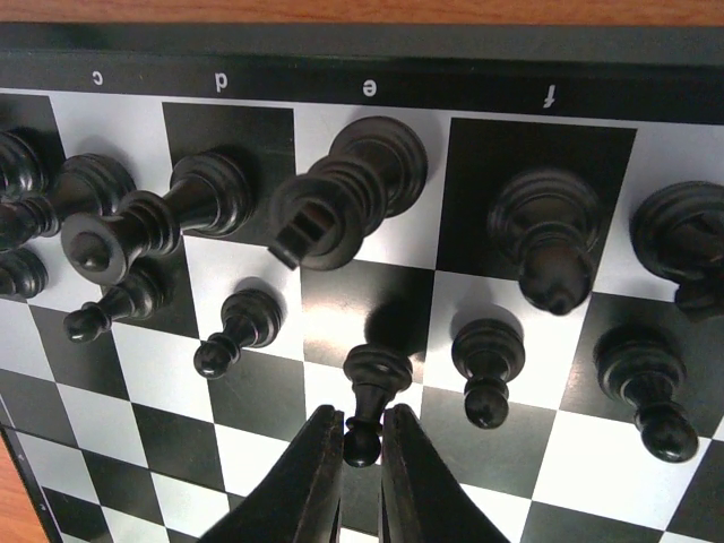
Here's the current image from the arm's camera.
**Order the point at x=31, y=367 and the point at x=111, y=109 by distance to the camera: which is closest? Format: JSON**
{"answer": "point at x=111, y=109"}

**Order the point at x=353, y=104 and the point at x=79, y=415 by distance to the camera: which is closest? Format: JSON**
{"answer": "point at x=353, y=104"}

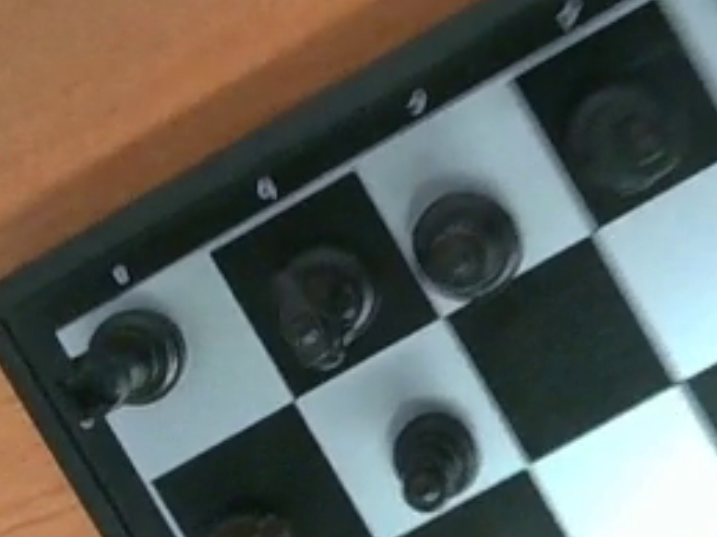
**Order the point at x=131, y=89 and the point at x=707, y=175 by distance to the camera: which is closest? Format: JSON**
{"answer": "point at x=707, y=175"}

